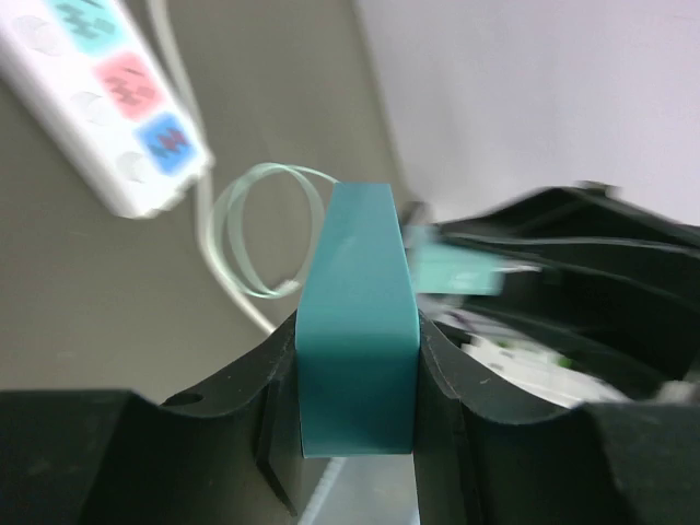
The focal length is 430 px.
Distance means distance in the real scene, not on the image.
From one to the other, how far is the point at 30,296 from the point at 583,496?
31.4 centimetres

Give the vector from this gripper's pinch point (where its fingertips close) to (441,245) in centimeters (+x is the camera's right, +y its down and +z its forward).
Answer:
(4.2, -2.8, 6.4)

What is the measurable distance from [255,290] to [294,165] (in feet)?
0.466

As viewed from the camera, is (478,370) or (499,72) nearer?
(478,370)

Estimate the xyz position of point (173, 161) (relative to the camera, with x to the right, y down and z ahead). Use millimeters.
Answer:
(-131, -73, 305)

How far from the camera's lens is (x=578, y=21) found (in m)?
0.507

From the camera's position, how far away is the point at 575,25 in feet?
1.674

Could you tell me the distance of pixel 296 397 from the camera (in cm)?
11.1

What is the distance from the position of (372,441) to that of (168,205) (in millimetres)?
286

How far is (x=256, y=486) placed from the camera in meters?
0.072

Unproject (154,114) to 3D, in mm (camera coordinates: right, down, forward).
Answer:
(-138, -102, 291)

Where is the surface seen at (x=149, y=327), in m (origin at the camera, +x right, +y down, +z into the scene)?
(-0.160, 0.050, 0.329)

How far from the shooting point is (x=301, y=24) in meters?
0.458

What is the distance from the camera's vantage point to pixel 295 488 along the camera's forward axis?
111 millimetres

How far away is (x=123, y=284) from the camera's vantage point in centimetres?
30.9

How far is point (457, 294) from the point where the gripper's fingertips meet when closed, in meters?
0.092

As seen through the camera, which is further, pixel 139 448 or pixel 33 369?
pixel 33 369

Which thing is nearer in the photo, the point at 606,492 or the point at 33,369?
the point at 606,492

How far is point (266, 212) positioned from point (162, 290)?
0.134 meters

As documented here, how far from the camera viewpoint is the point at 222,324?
0.391 metres

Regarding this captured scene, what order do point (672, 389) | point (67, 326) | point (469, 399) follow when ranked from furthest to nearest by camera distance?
point (67, 326), point (672, 389), point (469, 399)

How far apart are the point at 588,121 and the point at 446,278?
48.6 cm

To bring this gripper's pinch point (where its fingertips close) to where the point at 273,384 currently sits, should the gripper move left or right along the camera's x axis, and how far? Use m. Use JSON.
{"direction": "left", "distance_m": 0.017}

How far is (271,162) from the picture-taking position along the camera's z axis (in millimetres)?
432

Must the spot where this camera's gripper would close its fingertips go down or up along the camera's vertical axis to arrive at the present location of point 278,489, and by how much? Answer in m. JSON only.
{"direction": "down", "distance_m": 0.028}

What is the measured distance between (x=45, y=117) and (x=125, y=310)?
0.136m

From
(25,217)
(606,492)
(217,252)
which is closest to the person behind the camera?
(606,492)
